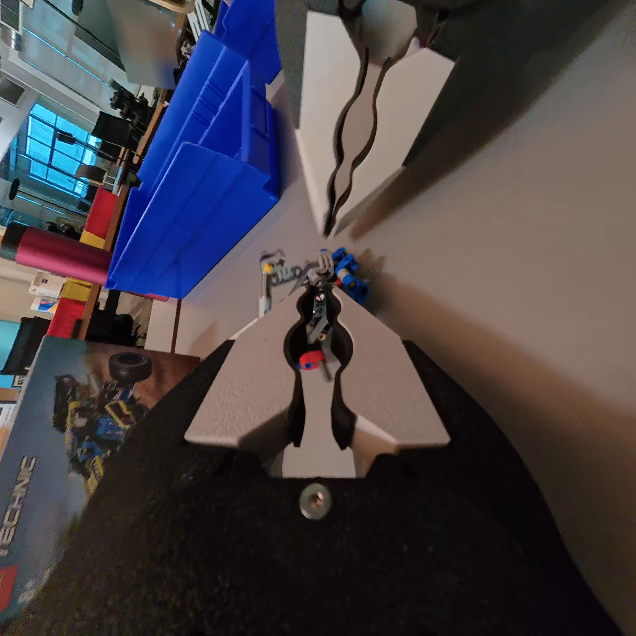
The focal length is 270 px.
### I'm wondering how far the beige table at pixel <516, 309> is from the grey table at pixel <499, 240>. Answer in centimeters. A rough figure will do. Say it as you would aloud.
four centimetres

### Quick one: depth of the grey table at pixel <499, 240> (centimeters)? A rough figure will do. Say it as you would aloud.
thirteen centimetres

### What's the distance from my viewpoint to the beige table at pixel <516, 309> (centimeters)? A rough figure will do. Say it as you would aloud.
twelve centimetres

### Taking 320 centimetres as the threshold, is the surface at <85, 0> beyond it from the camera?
yep

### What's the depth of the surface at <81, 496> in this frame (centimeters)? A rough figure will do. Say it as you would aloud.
twenty centimetres

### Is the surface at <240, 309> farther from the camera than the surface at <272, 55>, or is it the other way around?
the surface at <272, 55>

